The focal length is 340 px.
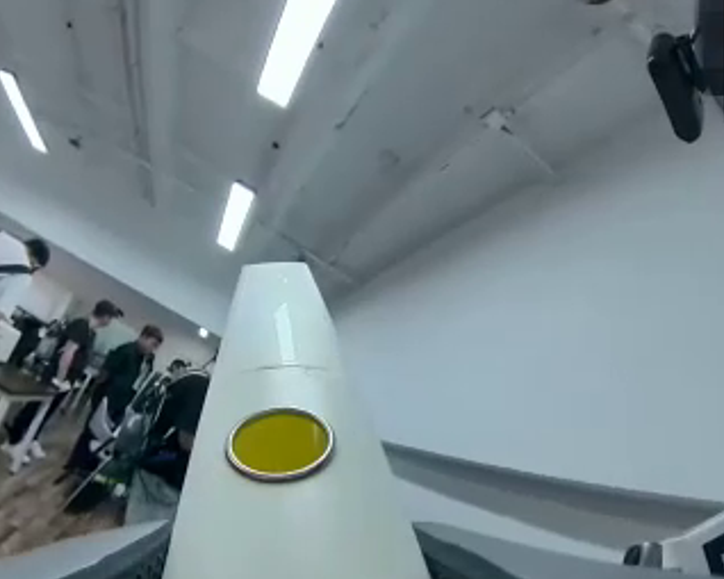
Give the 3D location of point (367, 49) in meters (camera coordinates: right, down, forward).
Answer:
(0.079, -1.378, 1.856)

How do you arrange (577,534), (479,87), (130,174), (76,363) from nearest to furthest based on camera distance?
(577,534) → (479,87) → (76,363) → (130,174)

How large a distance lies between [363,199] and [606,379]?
241.2cm

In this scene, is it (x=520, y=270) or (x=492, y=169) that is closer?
(x=520, y=270)

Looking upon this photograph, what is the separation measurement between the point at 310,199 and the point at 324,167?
1.538ft

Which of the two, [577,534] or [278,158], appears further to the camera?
[278,158]

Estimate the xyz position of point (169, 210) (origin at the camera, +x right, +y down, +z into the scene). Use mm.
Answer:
(-2704, -1228, 4485)

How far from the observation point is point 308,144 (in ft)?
8.832

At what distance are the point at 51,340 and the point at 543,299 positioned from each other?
357.7cm

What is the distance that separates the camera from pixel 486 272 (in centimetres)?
195.9

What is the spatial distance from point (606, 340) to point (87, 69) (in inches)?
185.70

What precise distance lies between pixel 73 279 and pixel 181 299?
5.289ft

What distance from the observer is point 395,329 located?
250.5 centimetres

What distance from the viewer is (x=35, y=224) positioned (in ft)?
11.358

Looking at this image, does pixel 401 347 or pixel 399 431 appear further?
pixel 401 347

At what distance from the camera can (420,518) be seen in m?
1.422

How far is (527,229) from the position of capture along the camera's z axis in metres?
1.850

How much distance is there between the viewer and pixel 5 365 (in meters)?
1.613

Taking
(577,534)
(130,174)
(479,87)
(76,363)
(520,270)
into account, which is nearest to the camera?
(577,534)

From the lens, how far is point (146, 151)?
3.428 m

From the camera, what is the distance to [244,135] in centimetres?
299.9

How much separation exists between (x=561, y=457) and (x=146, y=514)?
1651mm

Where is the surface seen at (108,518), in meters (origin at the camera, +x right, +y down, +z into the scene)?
(-1.942, 1.760, 1.827)
